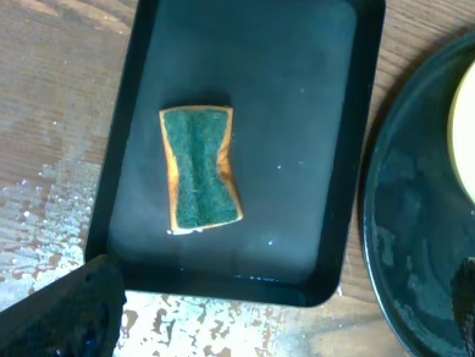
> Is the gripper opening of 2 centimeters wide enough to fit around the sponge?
No.
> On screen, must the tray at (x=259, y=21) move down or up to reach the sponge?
down
